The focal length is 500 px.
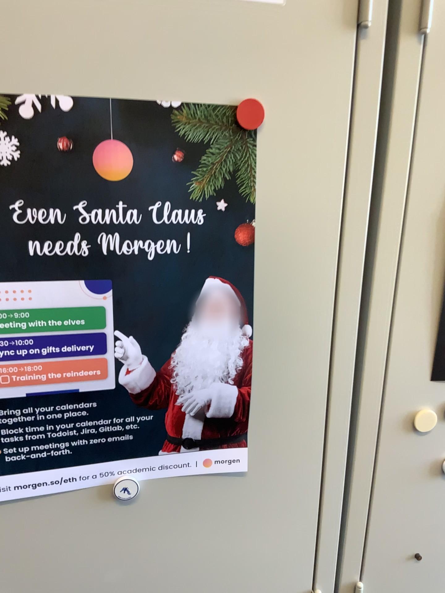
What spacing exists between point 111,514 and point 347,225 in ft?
1.44

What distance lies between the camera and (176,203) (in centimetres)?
51

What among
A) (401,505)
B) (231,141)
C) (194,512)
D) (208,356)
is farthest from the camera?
(401,505)

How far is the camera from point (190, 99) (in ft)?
1.61

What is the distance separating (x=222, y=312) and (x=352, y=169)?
0.22 metres

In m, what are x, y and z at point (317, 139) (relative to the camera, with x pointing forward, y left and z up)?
(0.54, -0.10, 0.16)

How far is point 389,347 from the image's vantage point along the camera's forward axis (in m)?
0.63

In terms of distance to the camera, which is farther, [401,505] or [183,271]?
[401,505]

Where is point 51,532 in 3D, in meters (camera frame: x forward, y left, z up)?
(0.58, 0.20, -0.28)

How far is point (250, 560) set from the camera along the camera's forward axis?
655 millimetres

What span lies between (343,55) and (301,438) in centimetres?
45

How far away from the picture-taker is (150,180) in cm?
50

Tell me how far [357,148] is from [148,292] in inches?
10.9

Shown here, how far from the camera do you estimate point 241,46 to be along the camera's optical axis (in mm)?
494

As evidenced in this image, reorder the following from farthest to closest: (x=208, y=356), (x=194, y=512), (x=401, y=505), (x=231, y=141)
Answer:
(x=401, y=505), (x=194, y=512), (x=208, y=356), (x=231, y=141)

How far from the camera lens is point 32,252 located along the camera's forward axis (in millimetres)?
491

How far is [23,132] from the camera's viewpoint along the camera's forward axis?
18.4 inches

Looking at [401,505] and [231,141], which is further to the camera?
[401,505]

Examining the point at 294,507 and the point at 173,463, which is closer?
the point at 173,463

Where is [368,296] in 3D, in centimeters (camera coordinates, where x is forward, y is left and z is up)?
(60, -18, -1)

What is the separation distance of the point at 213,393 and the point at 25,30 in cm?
41

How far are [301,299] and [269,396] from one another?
126 mm

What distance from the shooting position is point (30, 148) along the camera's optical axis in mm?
471
